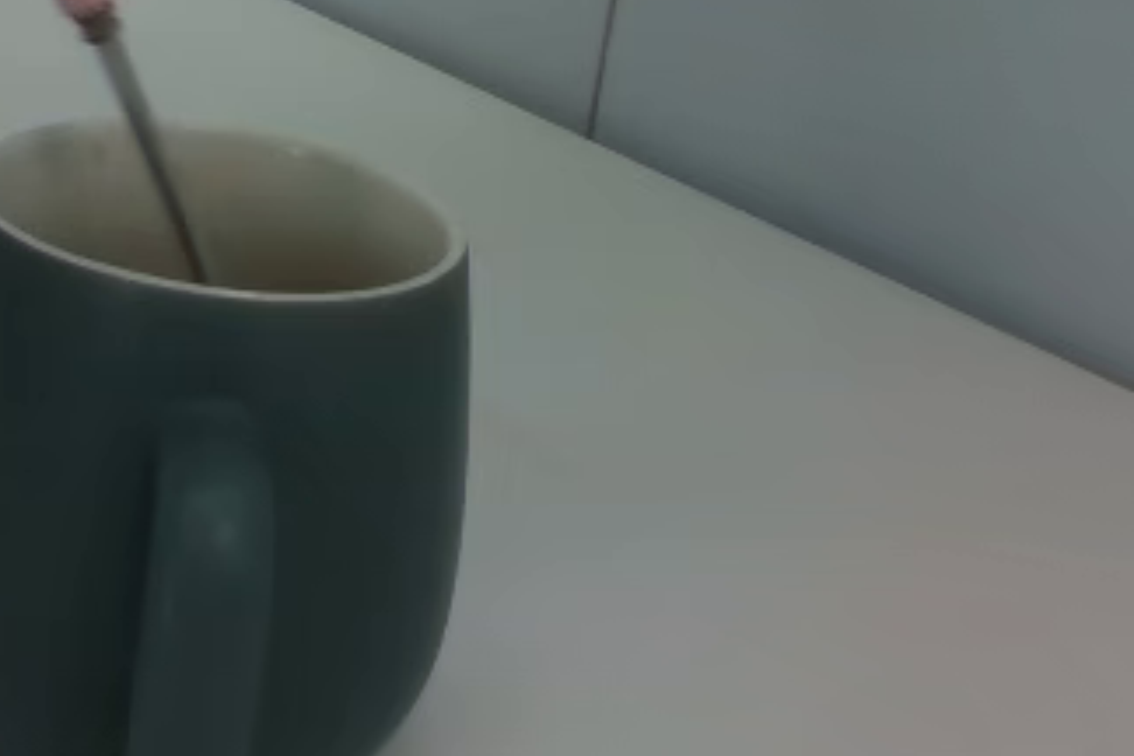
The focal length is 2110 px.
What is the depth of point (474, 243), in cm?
60.6
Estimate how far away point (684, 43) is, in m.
0.695
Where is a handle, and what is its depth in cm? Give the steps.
Position in the image: (208, 603)
Endpoints: (142, 631), (264, 646)
Span in pixels = √((264 − 142)² + (646 − 631)²) = 123 px
Physical span ≈ 1.6 cm
Distance from the camera = focal length × physical span / span in pixels = 2110 × 1.6 / 123 = 27.4 cm
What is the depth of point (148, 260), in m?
0.370
